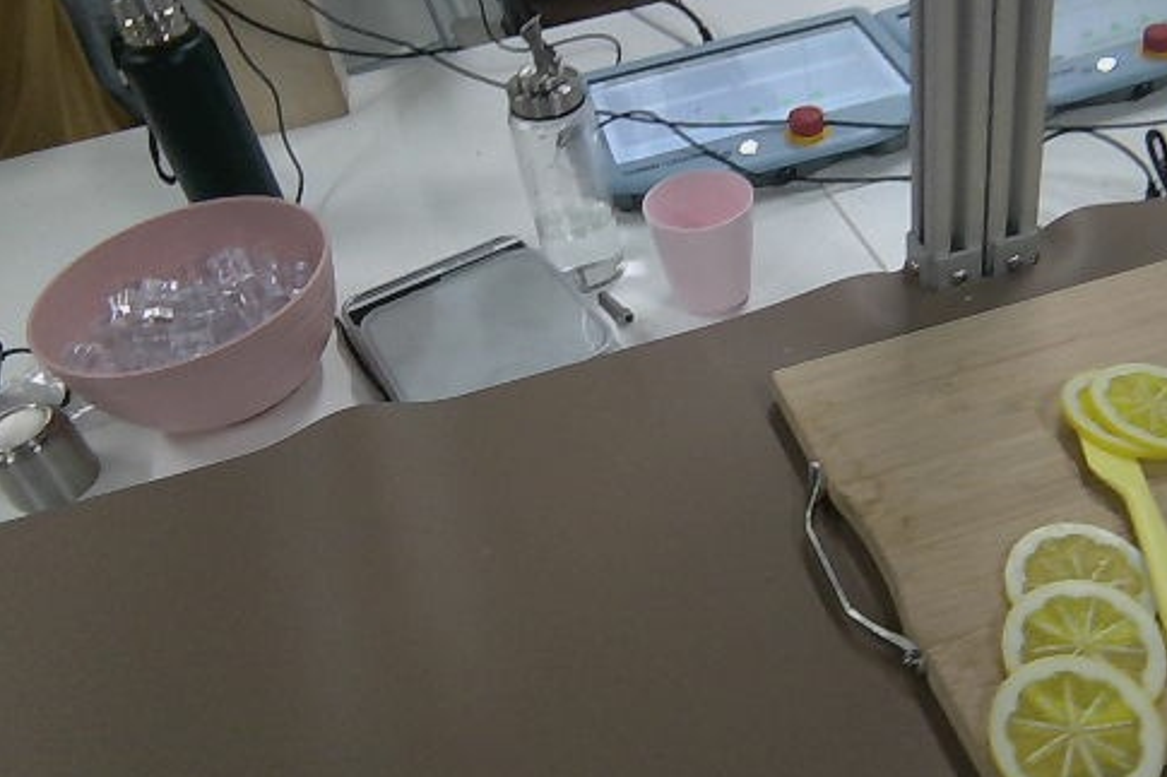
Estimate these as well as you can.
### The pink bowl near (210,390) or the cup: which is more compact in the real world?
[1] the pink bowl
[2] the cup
2

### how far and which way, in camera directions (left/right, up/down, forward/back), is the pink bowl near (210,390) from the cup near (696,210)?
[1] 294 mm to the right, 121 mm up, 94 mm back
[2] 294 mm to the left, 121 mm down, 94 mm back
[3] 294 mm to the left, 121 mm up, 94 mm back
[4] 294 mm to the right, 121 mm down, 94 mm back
2

